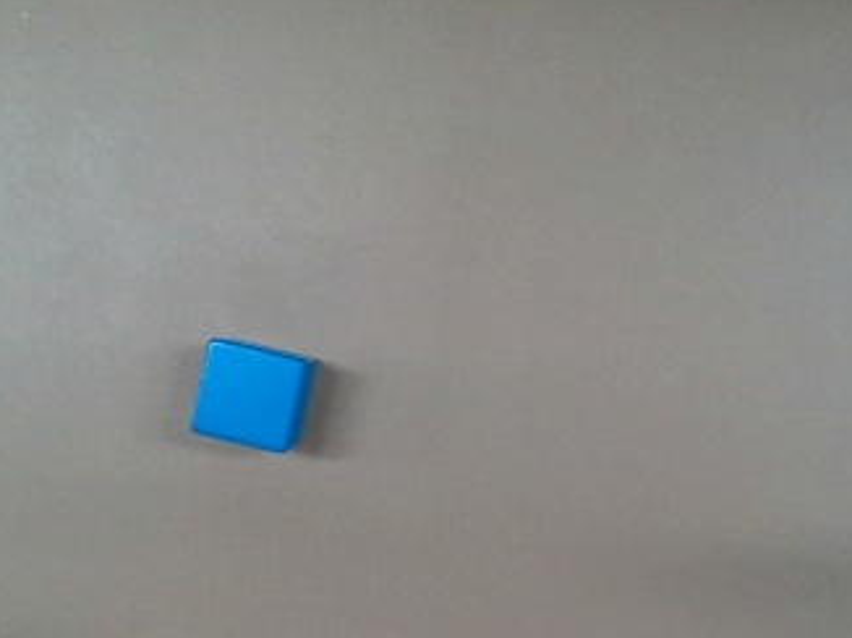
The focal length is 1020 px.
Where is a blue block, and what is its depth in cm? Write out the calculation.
Pixel: (254, 390)
Edges: (201, 383), (305, 409)
Apparent size = √((305 - 201)² + (409 - 383)²) = 107 px
Actual size ≈ 5.4 cm
Distance from the camera = focal length × actual size / apparent size = 1020 × 5.4 / 107 = 51.5 cm
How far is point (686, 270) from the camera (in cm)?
54.0
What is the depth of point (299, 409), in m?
0.517
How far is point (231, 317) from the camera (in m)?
0.553
